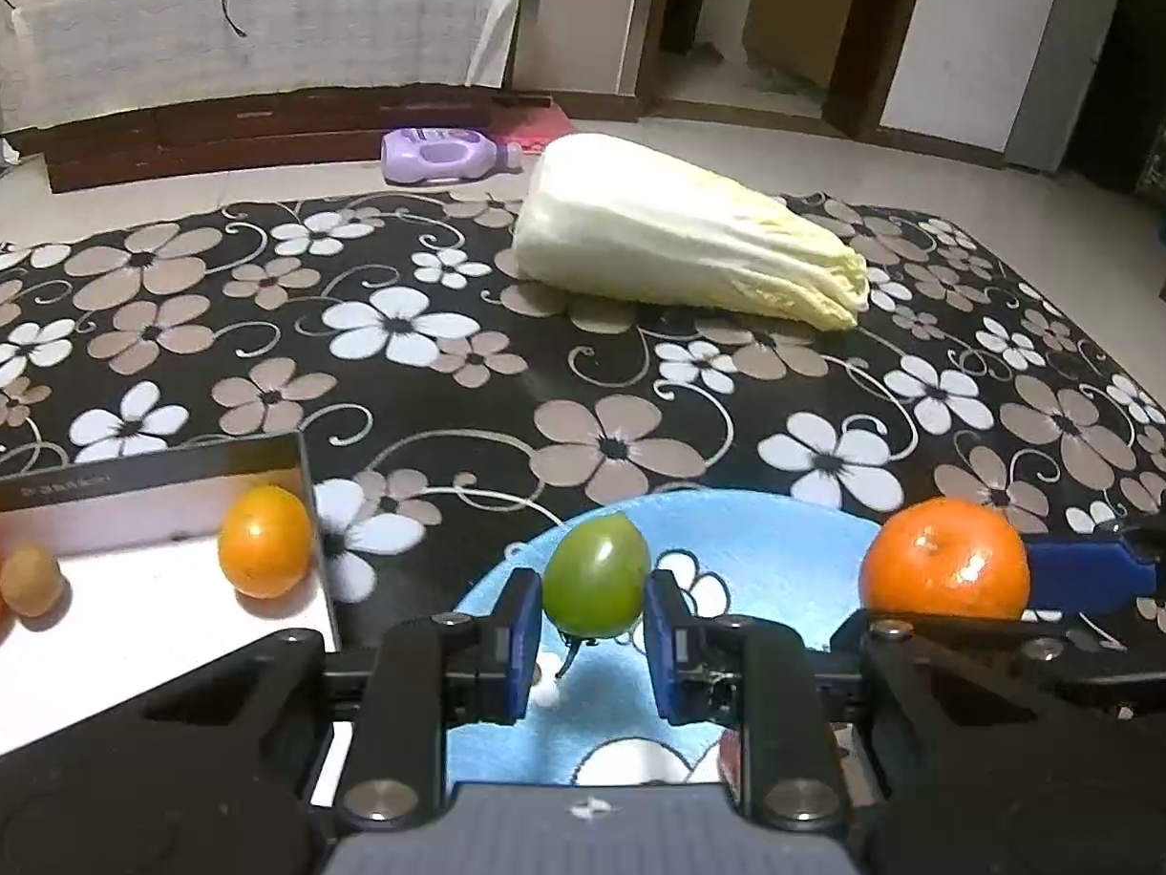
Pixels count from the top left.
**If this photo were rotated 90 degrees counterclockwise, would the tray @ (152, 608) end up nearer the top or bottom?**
bottom

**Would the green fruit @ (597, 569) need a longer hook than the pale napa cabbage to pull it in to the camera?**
no

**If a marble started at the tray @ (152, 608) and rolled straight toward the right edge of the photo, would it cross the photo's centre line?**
yes

